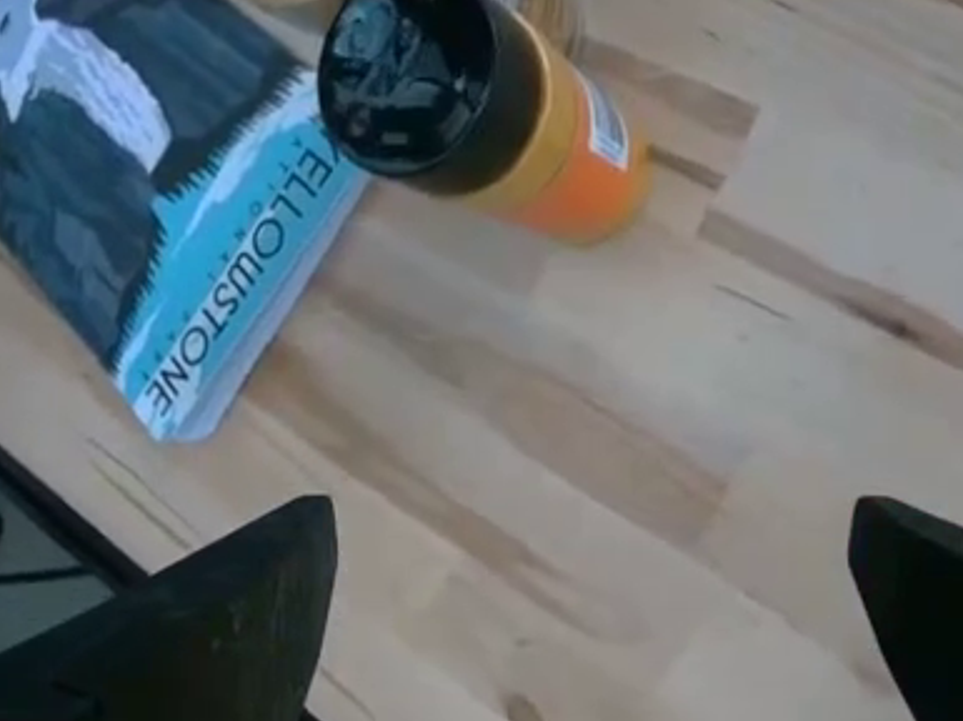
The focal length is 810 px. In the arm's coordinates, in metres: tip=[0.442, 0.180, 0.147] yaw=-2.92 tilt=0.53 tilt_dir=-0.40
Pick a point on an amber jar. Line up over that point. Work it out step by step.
Amber jar: pixel (458, 103)
Where the gripper would land: (776, 429)
Gap right in the picture ≈ -0.047 m
Gap up in the picture ≈ 0.073 m
Picture right, in the arm's axes = (cos(yaw), sin(yaw)) = (cos(-2.92), sin(-2.92)) = (-0.976, -0.220)
Picture up, in the arm's axes = (-sin(yaw), cos(yaw)) = (0.220, -0.976)
Move = gap right × picture right + gap up × picture up = -0.047 × (-0.976, -0.220) + 0.073 × (0.220, -0.976) = (0.062, -0.061) m
New position = tip + move = (0.442, 0.180) + (0.062, -0.061) = (0.504, 0.119) m
Distance to move = √(0.062² + (-0.061)²) = 0.087 m
Lined up already (within 0.02 m)? 0.087 ≥ 0.02, so no
